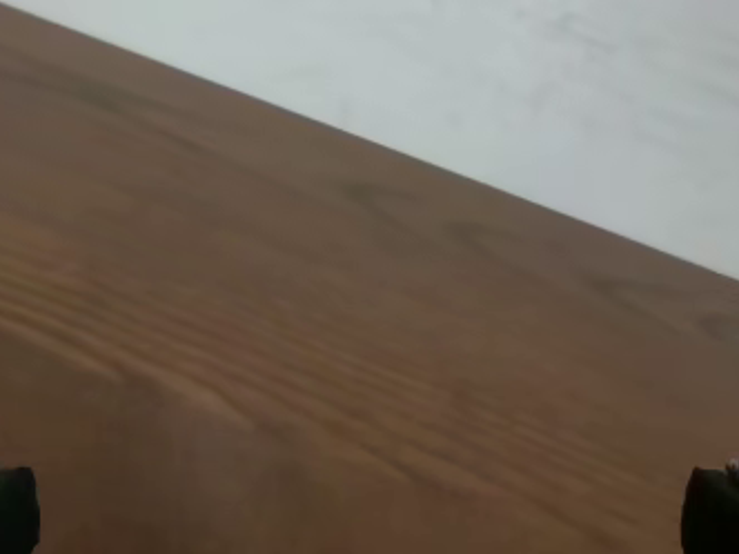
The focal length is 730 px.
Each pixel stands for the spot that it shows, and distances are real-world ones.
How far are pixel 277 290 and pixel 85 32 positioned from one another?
1.104 ft

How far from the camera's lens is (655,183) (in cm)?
60.2

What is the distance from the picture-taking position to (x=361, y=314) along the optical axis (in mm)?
413

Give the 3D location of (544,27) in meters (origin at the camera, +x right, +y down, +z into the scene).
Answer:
(0.133, -0.191, 0.545)

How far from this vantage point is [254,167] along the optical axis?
1.658ft

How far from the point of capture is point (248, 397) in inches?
13.12

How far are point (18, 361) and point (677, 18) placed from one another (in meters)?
0.497

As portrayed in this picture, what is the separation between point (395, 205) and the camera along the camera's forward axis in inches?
21.05

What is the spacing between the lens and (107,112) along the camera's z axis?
0.499 metres

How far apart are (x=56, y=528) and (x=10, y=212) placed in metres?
0.192

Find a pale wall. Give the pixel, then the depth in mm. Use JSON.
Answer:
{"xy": [651, 25], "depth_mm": 536}

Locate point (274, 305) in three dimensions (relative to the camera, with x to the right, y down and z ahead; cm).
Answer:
(-5.1, 1.5, 39.2)

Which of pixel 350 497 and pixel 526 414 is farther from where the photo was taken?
pixel 526 414

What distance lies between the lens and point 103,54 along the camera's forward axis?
0.573 metres

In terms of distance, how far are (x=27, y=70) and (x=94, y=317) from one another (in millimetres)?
267

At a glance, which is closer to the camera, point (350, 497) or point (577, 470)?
point (350, 497)

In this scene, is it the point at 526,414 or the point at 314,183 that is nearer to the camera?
the point at 526,414

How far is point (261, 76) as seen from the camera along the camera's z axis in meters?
0.590
